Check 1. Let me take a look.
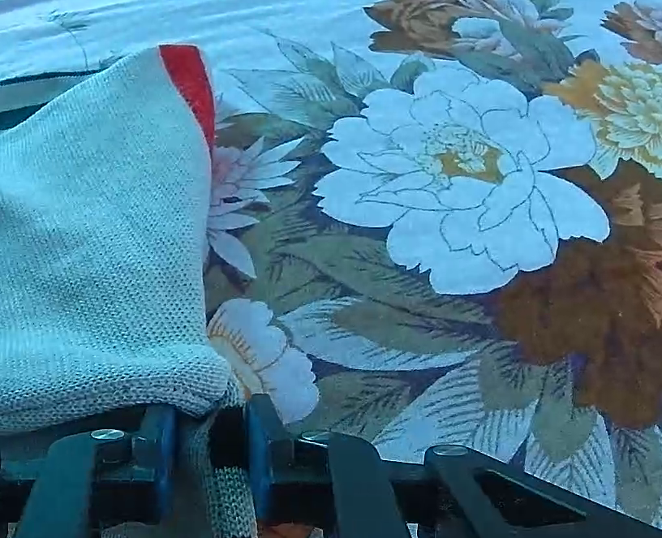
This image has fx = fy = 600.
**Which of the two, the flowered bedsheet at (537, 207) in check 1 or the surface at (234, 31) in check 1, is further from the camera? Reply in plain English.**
The surface at (234, 31) in check 1.

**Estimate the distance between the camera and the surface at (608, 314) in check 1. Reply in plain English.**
The depth is 18.4 centimeters.

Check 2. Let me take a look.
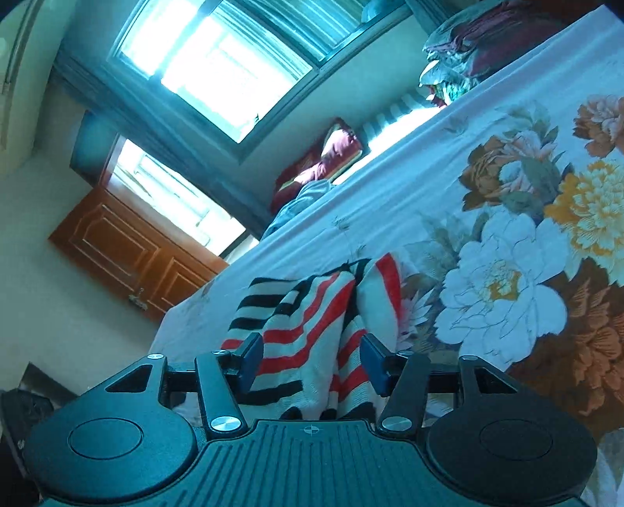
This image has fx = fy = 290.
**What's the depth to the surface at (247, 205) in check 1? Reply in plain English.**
Depth: 22.3 centimeters.

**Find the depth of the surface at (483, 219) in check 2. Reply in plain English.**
The depth is 24.8 centimeters.

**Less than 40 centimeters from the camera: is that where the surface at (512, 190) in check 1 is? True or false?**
True.

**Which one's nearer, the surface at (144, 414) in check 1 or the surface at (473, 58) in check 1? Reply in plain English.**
Going with the surface at (144, 414) in check 1.

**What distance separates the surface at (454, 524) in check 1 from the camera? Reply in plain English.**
7.7 centimeters.

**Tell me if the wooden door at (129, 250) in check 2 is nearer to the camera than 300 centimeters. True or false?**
True.

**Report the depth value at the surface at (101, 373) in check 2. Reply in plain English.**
It's 176.6 centimeters away.

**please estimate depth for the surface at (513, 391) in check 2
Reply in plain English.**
The camera is 6.1 centimeters from the surface at (513, 391) in check 2.

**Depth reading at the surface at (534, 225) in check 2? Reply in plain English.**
Depth: 19.6 centimeters.

